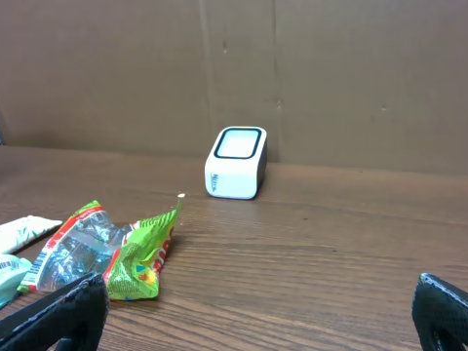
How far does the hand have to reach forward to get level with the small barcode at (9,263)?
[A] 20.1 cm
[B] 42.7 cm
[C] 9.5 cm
A

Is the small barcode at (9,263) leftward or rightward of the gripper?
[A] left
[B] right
A

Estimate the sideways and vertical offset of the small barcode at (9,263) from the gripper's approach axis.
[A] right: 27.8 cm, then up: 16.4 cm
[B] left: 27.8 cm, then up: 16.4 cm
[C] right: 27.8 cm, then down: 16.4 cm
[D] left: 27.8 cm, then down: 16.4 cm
D

